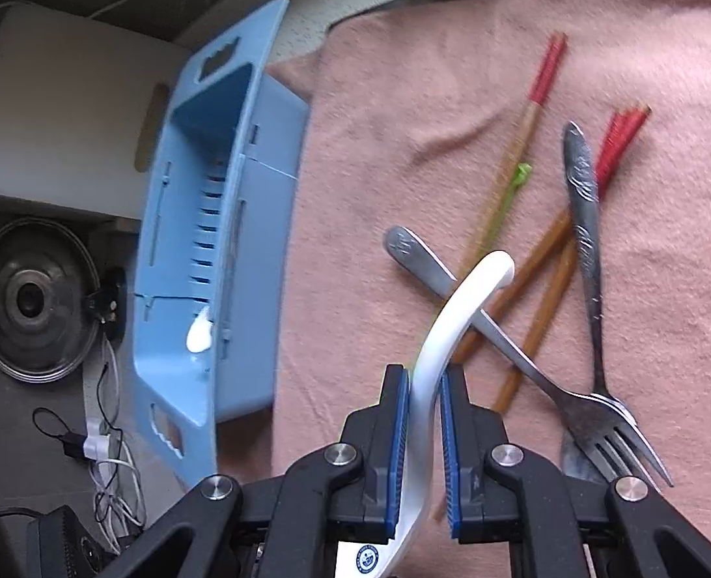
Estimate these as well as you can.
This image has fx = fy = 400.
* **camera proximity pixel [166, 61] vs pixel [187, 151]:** pixel [187, 151]
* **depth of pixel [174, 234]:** 379 mm
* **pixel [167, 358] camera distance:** 378 mm
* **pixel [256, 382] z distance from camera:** 278 mm
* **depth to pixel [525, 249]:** 169 mm
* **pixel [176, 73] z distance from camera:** 522 mm
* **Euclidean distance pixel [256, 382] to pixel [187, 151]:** 249 mm
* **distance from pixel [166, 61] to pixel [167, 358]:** 445 mm
